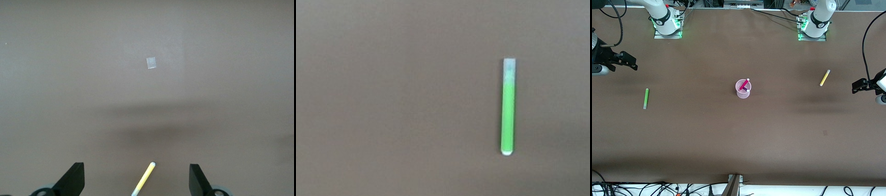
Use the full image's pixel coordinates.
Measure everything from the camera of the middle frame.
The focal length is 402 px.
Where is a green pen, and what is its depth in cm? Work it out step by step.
Position in the image: (508, 107)
Endpoints: (507, 154), (509, 58)
Size in pixels = √((509 - 507)² + (154 - 58)²) = 96 px
Actual size ≈ 13.3 cm
Distance from the camera = focal length · actual size / size in pixels = 402 · 13.3 / 96 = 55.7 cm
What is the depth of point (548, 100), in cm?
54.6
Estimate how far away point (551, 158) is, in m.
0.56
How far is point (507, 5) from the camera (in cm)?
53.1
